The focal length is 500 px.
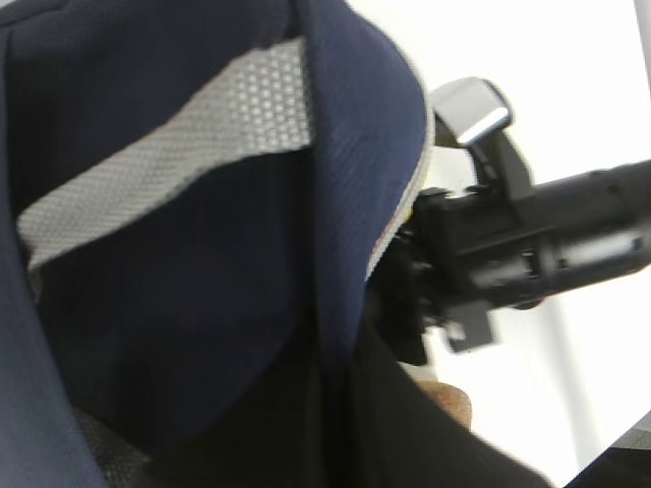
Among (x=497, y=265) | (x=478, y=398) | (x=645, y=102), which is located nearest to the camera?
(x=497, y=265)

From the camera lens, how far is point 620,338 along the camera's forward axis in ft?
1.86

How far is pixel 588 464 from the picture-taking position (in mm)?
518

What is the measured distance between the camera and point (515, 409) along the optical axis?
18.62 inches

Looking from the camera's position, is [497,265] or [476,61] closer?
[497,265]

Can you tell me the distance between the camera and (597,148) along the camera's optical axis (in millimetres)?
571

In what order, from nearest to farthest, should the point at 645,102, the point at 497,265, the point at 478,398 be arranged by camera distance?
the point at 497,265 < the point at 478,398 < the point at 645,102

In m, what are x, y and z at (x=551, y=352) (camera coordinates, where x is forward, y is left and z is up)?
(0.506, -0.227, -0.125)

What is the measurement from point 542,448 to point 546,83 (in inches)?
14.51

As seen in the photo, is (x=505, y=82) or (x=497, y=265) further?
(x=505, y=82)

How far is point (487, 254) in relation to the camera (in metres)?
0.23

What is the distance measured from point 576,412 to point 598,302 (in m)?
0.12

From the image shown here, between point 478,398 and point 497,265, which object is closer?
point 497,265

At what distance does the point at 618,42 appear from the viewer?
0.61 m

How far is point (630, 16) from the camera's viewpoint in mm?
625

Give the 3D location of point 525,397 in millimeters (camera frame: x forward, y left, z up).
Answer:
(481, -191, -162)

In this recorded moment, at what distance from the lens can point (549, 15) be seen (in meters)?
0.54

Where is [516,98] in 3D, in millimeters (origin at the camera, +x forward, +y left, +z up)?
(505, -191, 130)

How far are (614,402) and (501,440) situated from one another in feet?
0.59

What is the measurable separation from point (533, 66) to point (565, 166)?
0.11m

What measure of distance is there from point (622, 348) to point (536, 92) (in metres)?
0.30

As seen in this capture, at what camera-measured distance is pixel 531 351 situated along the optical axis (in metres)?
0.49

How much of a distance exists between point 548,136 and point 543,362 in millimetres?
231
